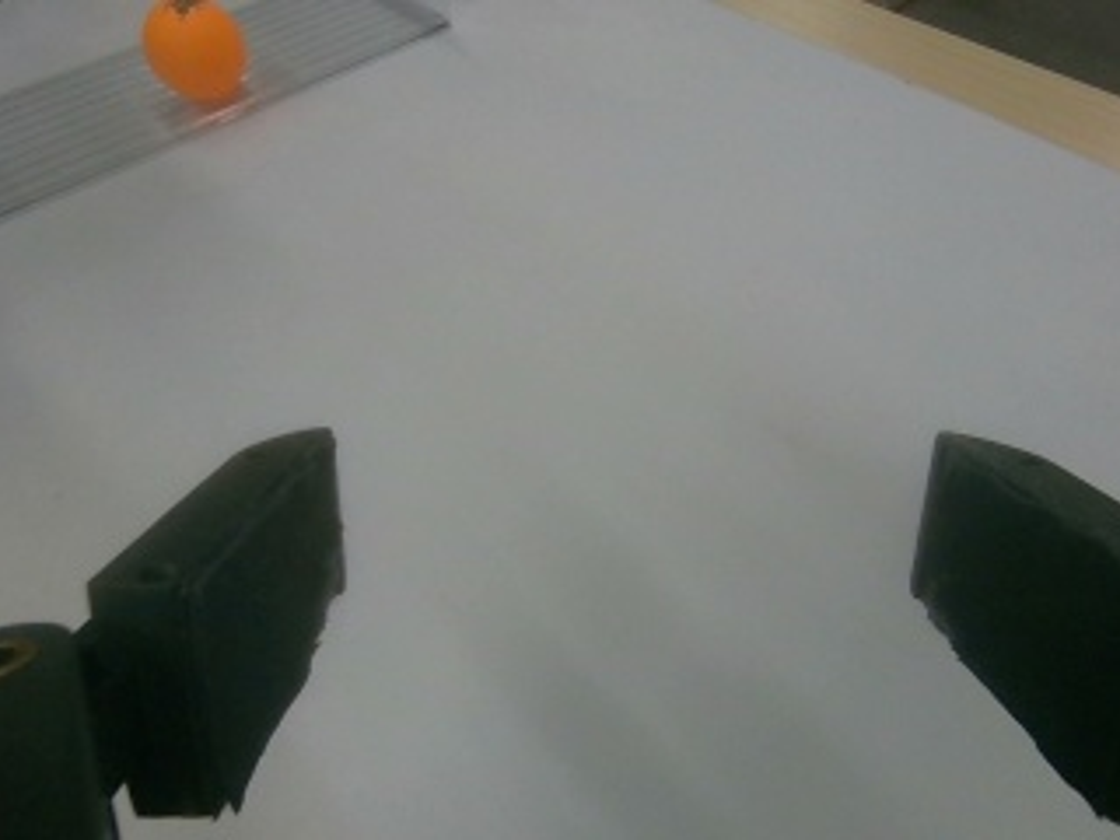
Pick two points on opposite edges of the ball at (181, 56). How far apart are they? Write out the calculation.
True span ≈ 3.9 cm
Edges: (145, 56), (246, 56)
Apparent span = 246 − 145 = 101 px
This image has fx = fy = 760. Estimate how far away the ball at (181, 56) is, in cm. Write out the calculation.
Distance = focal length × true span / apparent span = 760 × 3.9 / 101 = 29.3 cm
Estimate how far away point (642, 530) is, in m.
0.206
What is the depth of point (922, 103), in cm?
32.6
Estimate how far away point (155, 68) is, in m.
0.316
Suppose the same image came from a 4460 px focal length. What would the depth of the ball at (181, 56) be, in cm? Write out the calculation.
Distance = focal length × true span / apparent span = 4460 × 3.9 / 101 = 172.2 cm
